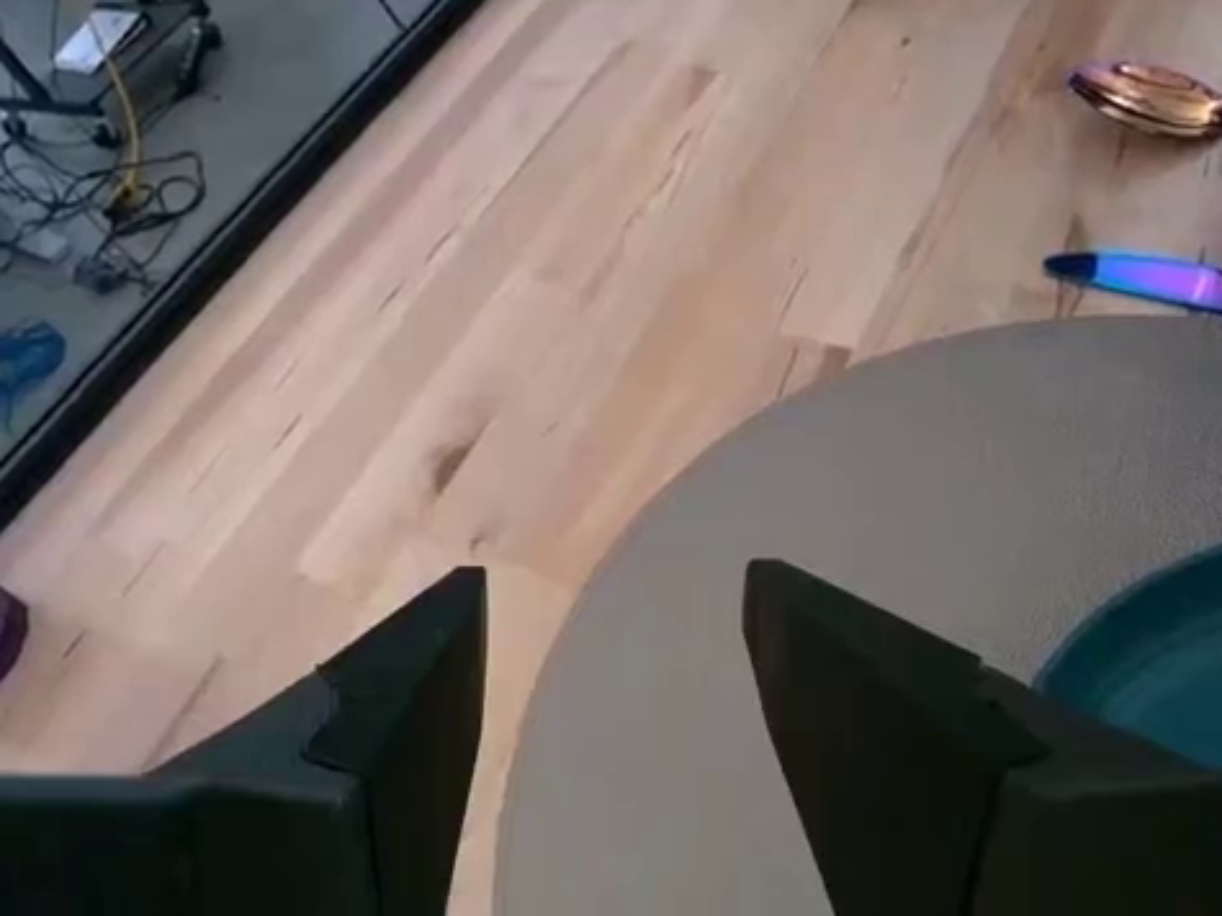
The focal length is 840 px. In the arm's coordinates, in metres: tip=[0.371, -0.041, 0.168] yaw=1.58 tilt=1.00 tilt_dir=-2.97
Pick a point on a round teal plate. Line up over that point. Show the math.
Round teal plate: at (1212, 662)
Going straight down, the gripper lands at: (732, 864)
Gap right in the picture ≈ 0.133 m
Gap up in the picture ≈ 0.038 m
Picture right, in the arm's axes = (cos(yaw), sin(yaw)) = (cos(1.58), sin(1.58)) = (-0.009, 1.000)
Picture up, in the arm's axes = (-sin(yaw), cos(yaw)) = (-1.000, -0.009)
Move = gap right × picture right + gap up × picture up = 0.133 × (-0.009, 1.000) + 0.038 × (-1.000, -0.009) = (-0.039, 0.133) m
Target = tip + move = (0.371, -0.041) + (-0.039, 0.133) = (0.332, 0.092) m
Length of the move = √((-0.039)² + 0.133²) = 0.139 m
Lined up before moving (within 0.02 m)? 0.139 ≥ 0.02, so no
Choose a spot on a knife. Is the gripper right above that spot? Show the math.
Knife: at (1194, 286)
Going straight down, the gripper lands at: (732, 864)
Gap right in the picture ≈ 0.195 m
Gap up in the picture ≈ 0.182 m
Picture right, in the arm's axes = (cos(yaw), sin(yaw)) = (cos(1.58), sin(1.58)) = (-0.009, 1.000)
Picture up, in the arm's axes = (-sin(yaw), cos(yaw)) = (-1.000, -0.009)
Move = gap right × picture right + gap up × picture up = 0.195 × (-0.009, 1.000) + 0.182 × (-1.000, -0.009) = (-0.184, 0.193) m
Target = tip + move = (0.371, -0.041) + (-0.184, 0.193) = (0.187, 0.152) m
Length of the move = √((-0.184)² + 0.193²) = 0.267 m
Lined up (within 0.02 m)? 0.267 ≥ 0.02, so no
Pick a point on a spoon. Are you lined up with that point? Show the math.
Spoon: at (1148, 96)
Going straight down, the gripper lands at: (732, 864)
Gap right in the picture ≈ 0.215 m
Gap up in the picture ≈ 0.281 m
Picture right, in the arm's axes = (cos(yaw), sin(yaw)) = (cos(1.58), sin(1.58)) = (-0.009, 1.000)
Picture up, in the arm's axes = (-sin(yaw), cos(yaw)) = (-1.000, -0.009)
Move = gap right × picture right + gap up × picture up = 0.215 × (-0.009, 1.000) + 0.281 × (-1.000, -0.009) = (-0.283, 0.212) m
Target = tip + move = (0.371, -0.041) + (-0.283, 0.212) = (0.088, 0.171) m
Length of the move = √((-0.283)² + 0.212²) = 0.354 m
Lined up (within 0.02 m)? 0.354 ≥ 0.02, so no
